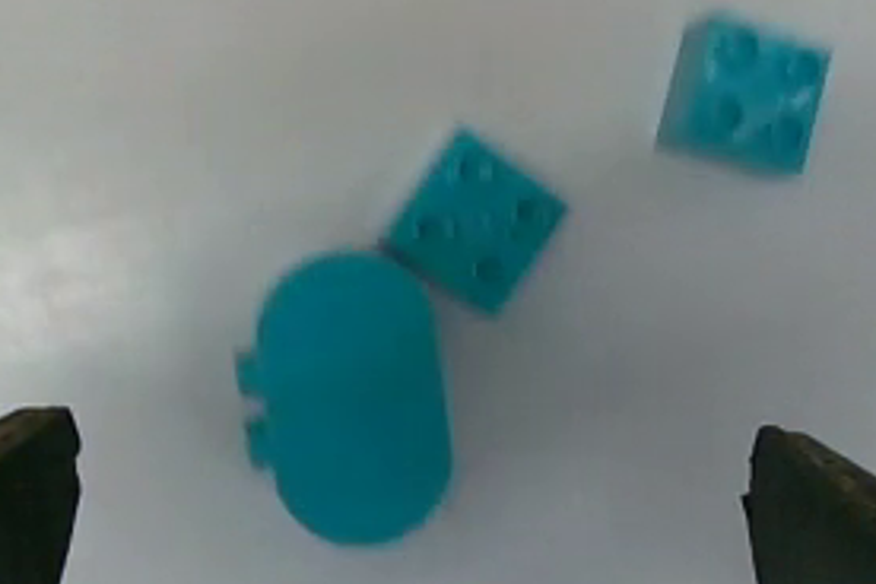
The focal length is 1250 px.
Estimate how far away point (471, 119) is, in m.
0.300
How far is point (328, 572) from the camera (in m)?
0.294
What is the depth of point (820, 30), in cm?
31.8
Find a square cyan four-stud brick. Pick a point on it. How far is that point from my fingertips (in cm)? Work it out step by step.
Where the fingertips would meet: at (402, 452), depth ≈ 14.9 cm
Square cyan four-stud brick: at (477, 220), depth ≈ 28.1 cm
Ahead = object depth − fingertip depth = 28.1 − 14.9 = 13.2 cm
Right of the fingertips ≈ 1.1 cm
Down from the fingertips ≈ -3.7 cm
Straight-line distance = √(ahead² + right² + down²) = √(13.2² + 1.1² + (-3.7)²) = 13.8 cm
